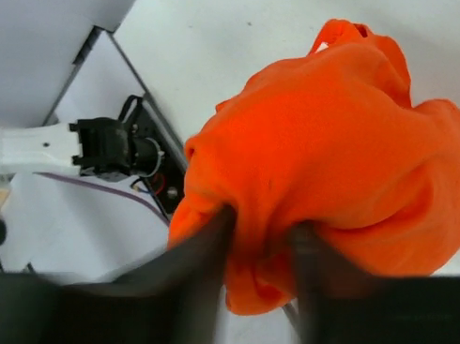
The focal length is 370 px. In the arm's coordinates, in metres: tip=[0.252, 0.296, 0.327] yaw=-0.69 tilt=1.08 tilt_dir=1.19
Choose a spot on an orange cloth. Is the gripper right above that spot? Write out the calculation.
Orange cloth: pixel (323, 142)
Where the gripper would land: (404, 212)
Error right in the image ≈ 0.031 m, after correcting for the viewing angle (in raw pixels, the point is left of the landing spot)
Error up in the image ≈ 0.023 m
Image right, in the arm's axes = (cos(yaw), sin(yaw)) = (cos(-0.69), sin(-0.69)) = (0.771, -0.637)
Image up, in the arm's axes = (-sin(yaw), cos(yaw)) = (0.637, 0.771)
Move = error right × image right + error up × image up = 0.031 × (0.771, -0.637) + 0.023 × (0.637, 0.771) = (0.039, -0.002) m
New position = tip + move = (0.252, 0.296) + (0.039, -0.002) = (0.291, 0.294) m
Length of the move = √(0.039² + (-0.002)²) = 0.039 m
Lined up (within 0.02 m)? 0.039 ≥ 0.02, so no
